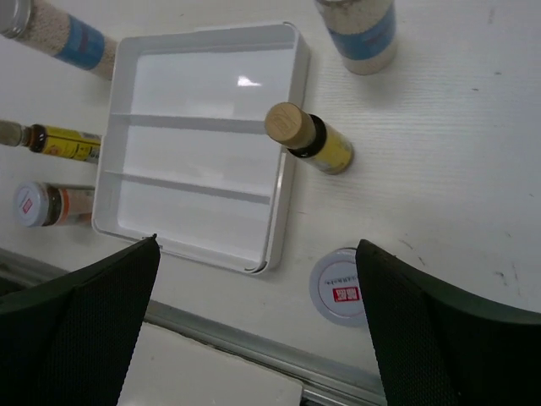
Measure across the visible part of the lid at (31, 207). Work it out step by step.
Actual size ~ 5.8 cm
Edge pixels: (31, 182), (31, 226)
Size in the image = 226 - 182 = 44 px
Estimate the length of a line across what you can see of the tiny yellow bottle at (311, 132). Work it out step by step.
Actual size ~ 3.5 cm
Edge pixels: (298, 158), (319, 118)
Size in the image = sqrt((319 - 298)**2 + (158 - 118)**2) = 45 px
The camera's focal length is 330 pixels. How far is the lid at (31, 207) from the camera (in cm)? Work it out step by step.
Depth = focal length * actual size / size in the image = 330 * 5.8 / 44 = 43.5 cm
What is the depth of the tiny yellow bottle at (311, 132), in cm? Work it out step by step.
Depth = focal length * actual size / size in the image = 330 * 3.5 / 45 = 25.7 cm
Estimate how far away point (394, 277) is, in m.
0.102
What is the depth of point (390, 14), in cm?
26.8
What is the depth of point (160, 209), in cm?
45.7
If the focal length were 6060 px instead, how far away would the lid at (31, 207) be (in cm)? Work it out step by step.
Depth = focal length * actual size / size in the image = 6060 * 5.8 / 44 = 798.8 cm
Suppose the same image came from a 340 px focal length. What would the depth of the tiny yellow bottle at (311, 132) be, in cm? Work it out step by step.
Depth = focal length * actual size / size in the image = 340 * 3.5 / 45 = 26.4 cm
